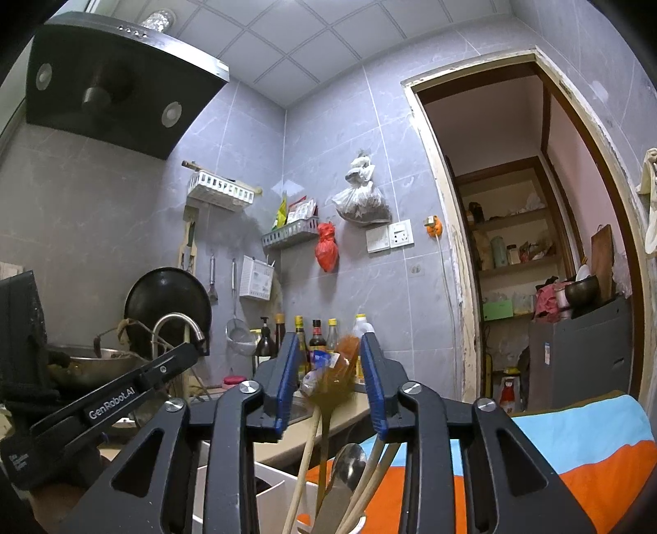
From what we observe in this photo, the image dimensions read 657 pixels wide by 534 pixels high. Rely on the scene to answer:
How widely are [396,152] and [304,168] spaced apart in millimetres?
492

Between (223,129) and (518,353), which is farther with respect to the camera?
(518,353)

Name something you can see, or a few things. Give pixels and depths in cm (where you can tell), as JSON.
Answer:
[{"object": "white holder", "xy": [266, 489]}, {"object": "silver spoon", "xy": [349, 458], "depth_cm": 10.1}, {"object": "gold spoon", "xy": [333, 382]}]

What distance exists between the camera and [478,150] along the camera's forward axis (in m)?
1.721

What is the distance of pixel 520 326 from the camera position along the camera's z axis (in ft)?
4.760

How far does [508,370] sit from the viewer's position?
4.431 ft

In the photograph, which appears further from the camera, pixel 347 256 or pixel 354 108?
pixel 354 108

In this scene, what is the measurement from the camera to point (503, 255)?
1.634 m

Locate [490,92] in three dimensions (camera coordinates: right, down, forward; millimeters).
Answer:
(1142, -1260, 1116)

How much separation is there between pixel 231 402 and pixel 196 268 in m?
0.882

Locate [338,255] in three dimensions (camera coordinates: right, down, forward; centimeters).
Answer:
(5.0, -7.2, 97.7)

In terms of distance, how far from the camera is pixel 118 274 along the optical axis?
59.4 centimetres

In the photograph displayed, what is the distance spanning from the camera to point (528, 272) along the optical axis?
1511 millimetres

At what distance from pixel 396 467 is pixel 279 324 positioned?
2.097 ft

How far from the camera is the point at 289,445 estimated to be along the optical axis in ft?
1.244

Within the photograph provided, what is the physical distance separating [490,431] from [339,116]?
133.7 centimetres

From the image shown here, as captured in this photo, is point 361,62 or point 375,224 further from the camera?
point 361,62

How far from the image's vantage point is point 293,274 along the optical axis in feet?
3.657
